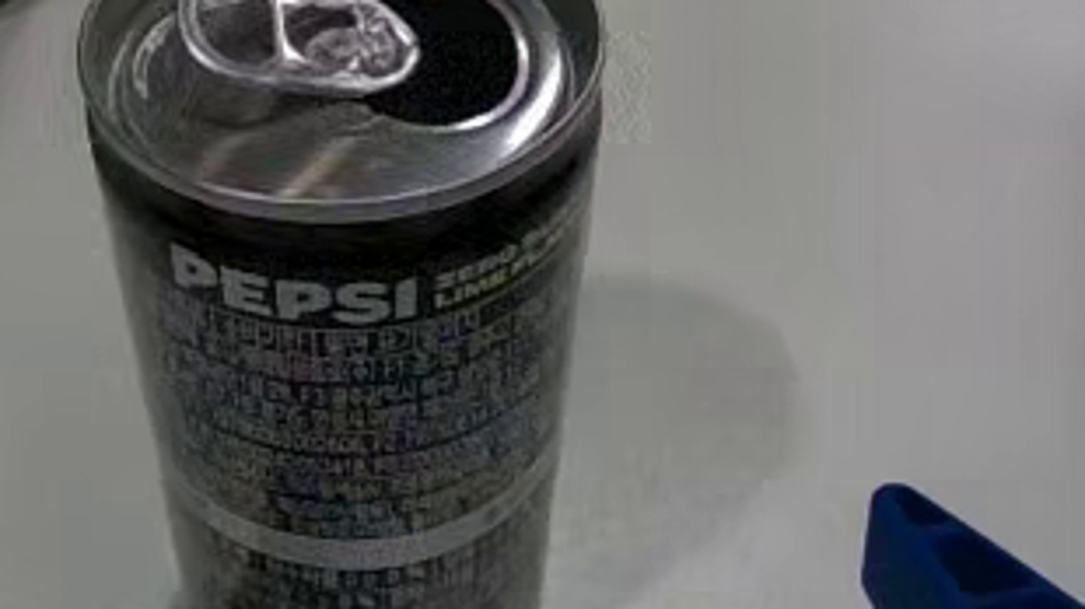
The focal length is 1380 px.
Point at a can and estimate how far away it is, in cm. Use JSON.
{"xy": [344, 201], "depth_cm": 12.4}
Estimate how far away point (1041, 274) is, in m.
0.252
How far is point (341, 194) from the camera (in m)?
0.125
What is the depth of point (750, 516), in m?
0.216
